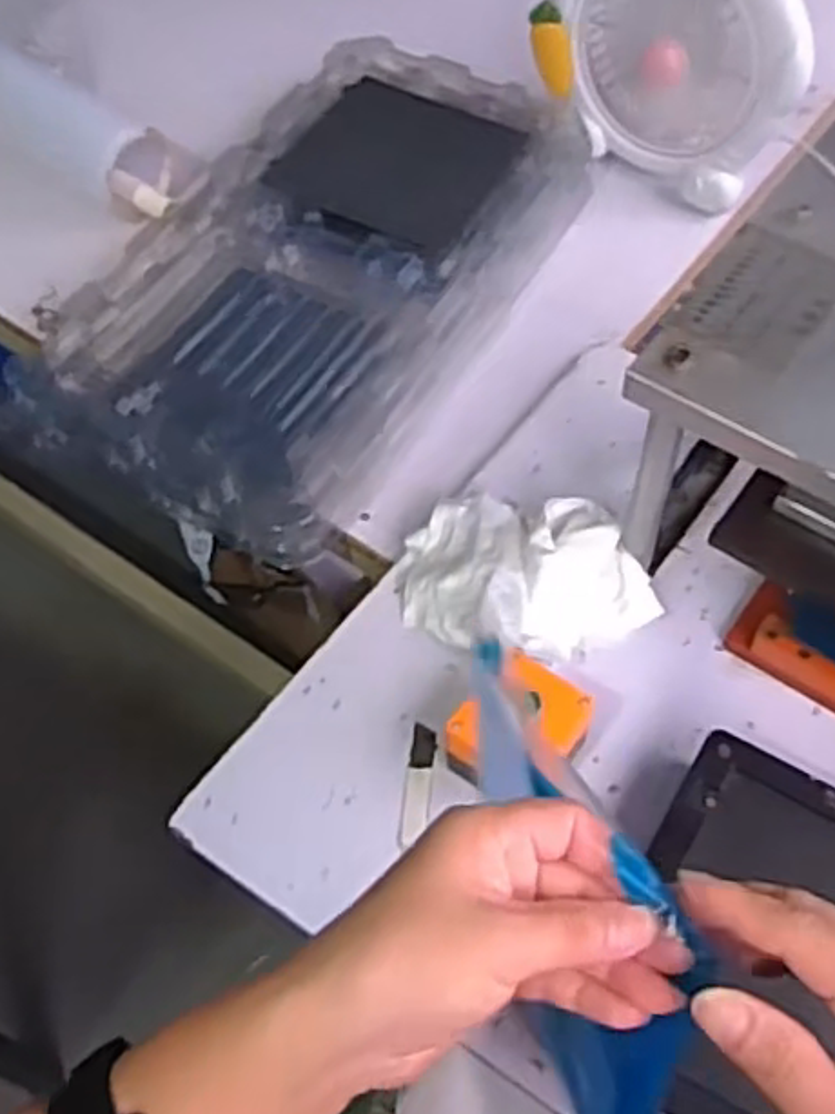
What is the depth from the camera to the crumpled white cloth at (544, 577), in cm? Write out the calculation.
Edges: (392, 571), (652, 584)
Real size across the view: about 19.2 cm
Size in pixels = sqrt((652 - 392)^2 + (584 - 571)^2) = 260 px
Focal length: about 1110 px
Distance from the camera = focal length * real size / size in pixels = 1110 * 19.2 / 260 = 82.0 cm
